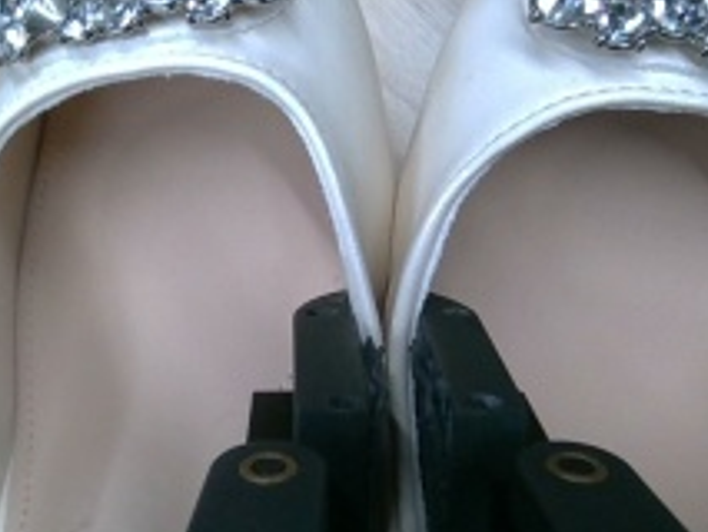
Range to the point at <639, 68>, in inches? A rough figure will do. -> 4 in or so.
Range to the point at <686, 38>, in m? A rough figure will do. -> Around 0.09 m.
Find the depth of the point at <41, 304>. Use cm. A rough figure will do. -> I'd say 16 cm.
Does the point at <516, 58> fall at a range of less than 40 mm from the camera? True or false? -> False
